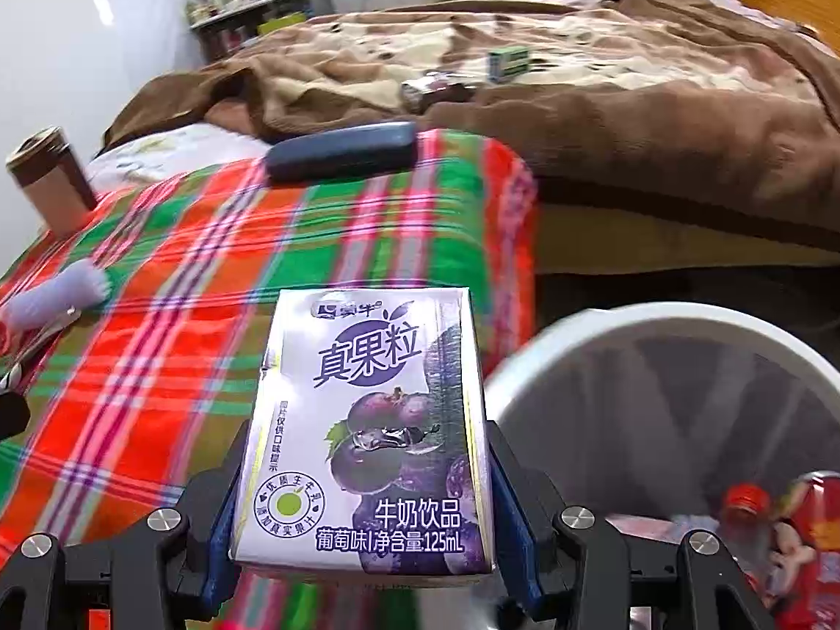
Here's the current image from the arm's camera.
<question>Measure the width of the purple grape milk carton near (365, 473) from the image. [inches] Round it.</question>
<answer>~2 inches.</answer>
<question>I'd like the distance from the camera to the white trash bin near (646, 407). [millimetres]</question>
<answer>~220 millimetres.</answer>
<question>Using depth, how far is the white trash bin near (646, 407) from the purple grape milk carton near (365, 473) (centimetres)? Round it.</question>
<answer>~21 centimetres.</answer>
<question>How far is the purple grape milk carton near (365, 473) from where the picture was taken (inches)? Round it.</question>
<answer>~3 inches.</answer>
